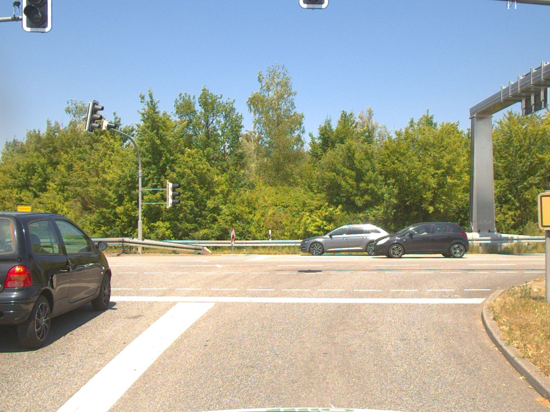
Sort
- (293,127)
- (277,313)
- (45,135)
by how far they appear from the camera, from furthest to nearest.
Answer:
(45,135) → (293,127) → (277,313)

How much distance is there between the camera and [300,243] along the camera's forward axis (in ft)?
103

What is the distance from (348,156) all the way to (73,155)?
25597 mm

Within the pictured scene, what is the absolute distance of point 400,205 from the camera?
3635 cm

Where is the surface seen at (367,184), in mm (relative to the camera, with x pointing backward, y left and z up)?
(-32780, -5463, 1223)

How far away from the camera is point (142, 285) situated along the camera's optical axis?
11489 mm

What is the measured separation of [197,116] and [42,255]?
38.2m

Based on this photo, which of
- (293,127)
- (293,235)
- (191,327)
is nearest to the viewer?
(191,327)

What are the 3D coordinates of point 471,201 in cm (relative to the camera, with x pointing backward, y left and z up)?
(-3245, -1151, 25)

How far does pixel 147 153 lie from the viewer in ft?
124

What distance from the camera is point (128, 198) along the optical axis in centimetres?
3647

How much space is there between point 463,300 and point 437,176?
81.7 ft

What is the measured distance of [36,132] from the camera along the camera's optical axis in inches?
2043

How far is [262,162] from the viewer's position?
44040 millimetres

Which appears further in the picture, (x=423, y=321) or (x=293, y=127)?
(x=293, y=127)

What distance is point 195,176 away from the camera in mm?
35396

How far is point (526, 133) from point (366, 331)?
134 feet

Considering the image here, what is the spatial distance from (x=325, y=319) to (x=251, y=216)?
88.9 ft

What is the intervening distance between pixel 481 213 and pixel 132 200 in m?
21.9

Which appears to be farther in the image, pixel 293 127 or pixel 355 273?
pixel 293 127

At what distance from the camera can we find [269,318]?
749 cm

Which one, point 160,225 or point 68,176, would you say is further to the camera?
point 68,176

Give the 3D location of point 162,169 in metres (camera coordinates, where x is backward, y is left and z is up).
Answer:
(-38.22, 7.74, 2.41)
